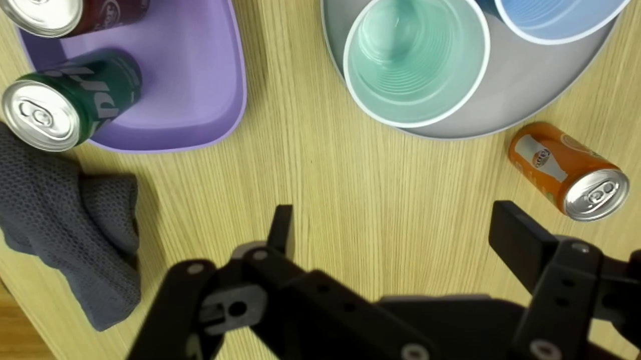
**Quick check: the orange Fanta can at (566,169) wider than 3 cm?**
yes

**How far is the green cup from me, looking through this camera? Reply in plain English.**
The z-distance from the camera to the green cup is 31.6 cm.

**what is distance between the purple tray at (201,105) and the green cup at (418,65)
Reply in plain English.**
The distance from the purple tray to the green cup is 21.0 cm.

